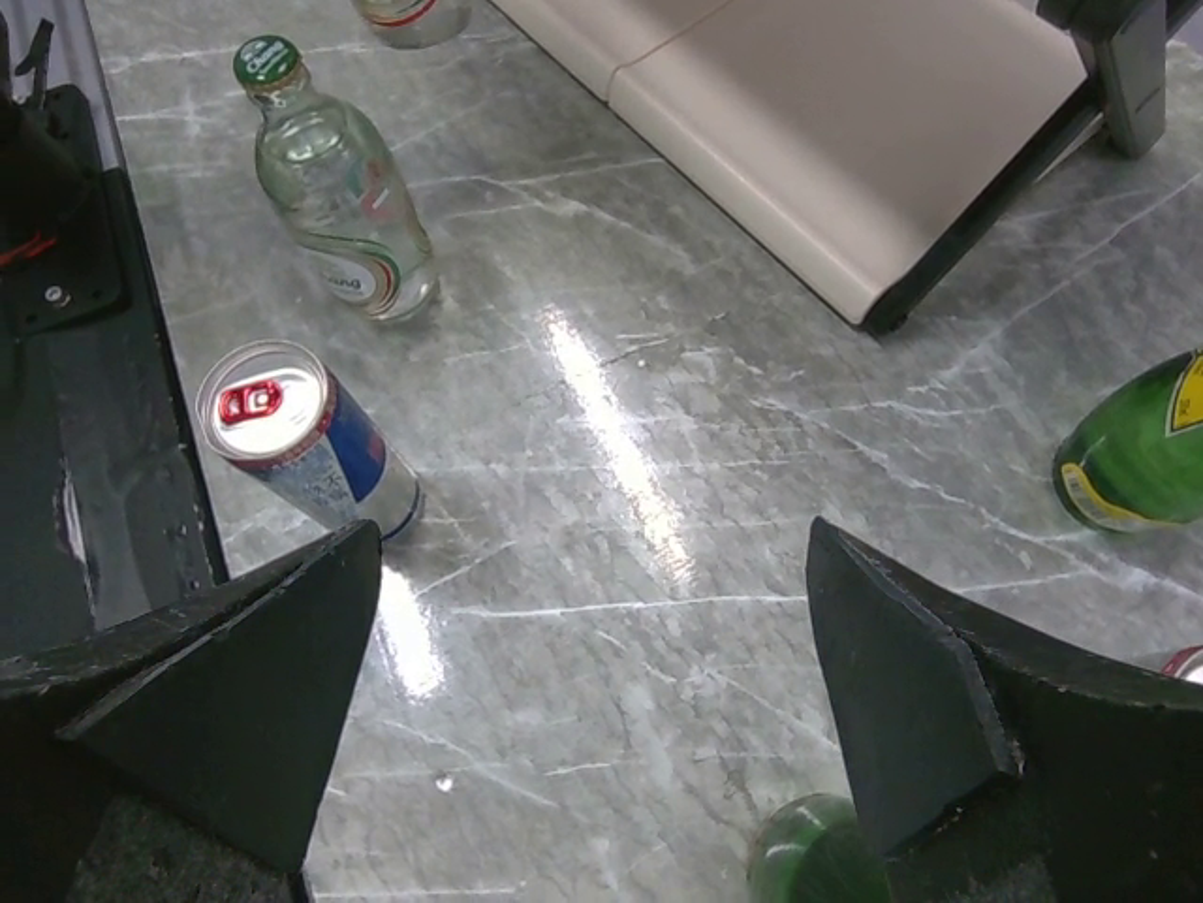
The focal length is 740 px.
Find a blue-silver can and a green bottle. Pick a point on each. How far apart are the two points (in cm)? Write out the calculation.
Blue-silver can: at (301, 443), depth: about 27.9 cm
Green bottle: at (816, 856), depth: about 25.6 cm
Difference across the image: about 23.8 cm
Depth difference = 27.9 - 25.6 = 2.3 cm
Distance = sqrt(difference across the image^2 + depth difference^2) = sqrt(23.8^2 + 2.3^2) = 23.9 cm
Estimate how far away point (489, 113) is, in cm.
50.9
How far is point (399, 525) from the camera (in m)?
0.393
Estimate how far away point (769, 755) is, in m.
0.353
